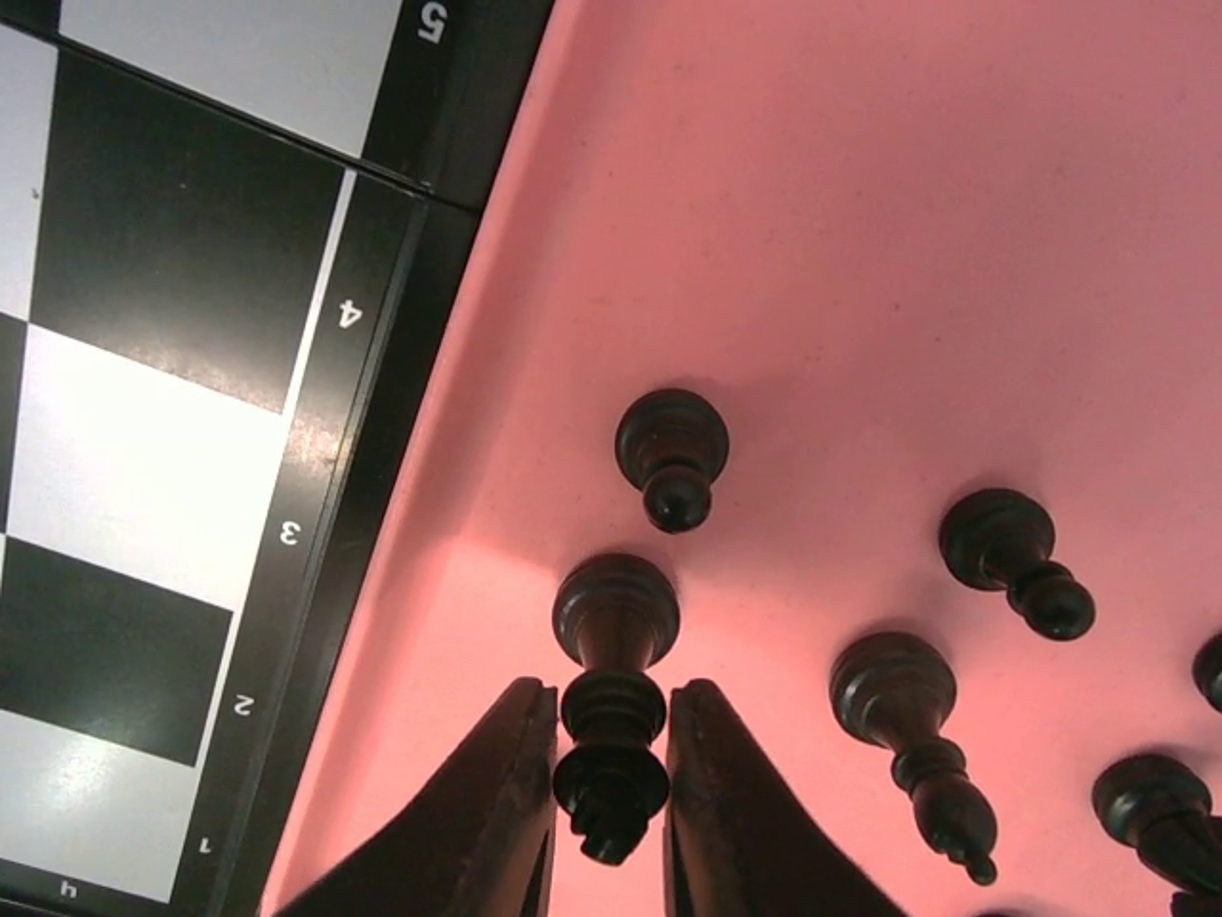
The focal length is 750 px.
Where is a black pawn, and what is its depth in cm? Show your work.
Position in the image: (995, 535)
Endpoints: (951, 510), (1095, 606)
Apparent size = sqrt((1095 - 951)^2 + (606 - 510)^2) = 173 px
Actual size ≈ 2.3 cm
Depth = focal length * actual size / apparent size = 750 * 2.3 / 173 = 10.0 cm
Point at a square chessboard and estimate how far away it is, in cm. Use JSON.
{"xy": [226, 285], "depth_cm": 8.8}
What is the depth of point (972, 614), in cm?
11.8
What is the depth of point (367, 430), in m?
0.095
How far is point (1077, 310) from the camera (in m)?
0.099
